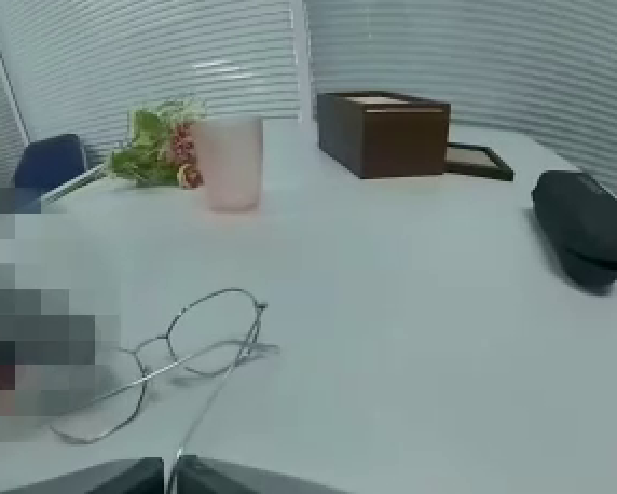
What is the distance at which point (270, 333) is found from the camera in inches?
7.87

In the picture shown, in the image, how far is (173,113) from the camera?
456mm

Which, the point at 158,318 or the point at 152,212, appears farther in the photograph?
the point at 152,212

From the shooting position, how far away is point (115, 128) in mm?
964

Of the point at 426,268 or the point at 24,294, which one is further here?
the point at 426,268

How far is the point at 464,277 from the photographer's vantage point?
0.266m

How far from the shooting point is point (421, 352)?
19.4cm

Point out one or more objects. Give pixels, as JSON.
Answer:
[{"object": "glasses", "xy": [214, 320]}]

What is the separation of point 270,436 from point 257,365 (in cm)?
4.5

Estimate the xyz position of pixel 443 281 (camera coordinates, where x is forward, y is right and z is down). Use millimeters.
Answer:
(259, 102, 24)

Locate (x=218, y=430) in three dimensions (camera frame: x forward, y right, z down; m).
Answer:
(0.138, -0.037, 0.087)

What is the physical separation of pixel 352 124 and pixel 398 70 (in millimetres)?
505

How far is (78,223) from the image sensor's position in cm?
35.5

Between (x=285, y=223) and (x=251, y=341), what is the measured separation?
0.553 ft

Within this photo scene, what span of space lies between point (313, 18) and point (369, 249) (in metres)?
0.768

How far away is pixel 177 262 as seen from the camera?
0.891ft

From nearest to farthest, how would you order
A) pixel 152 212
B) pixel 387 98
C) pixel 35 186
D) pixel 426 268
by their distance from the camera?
pixel 426 268, pixel 152 212, pixel 387 98, pixel 35 186

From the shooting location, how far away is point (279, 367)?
0.176 meters
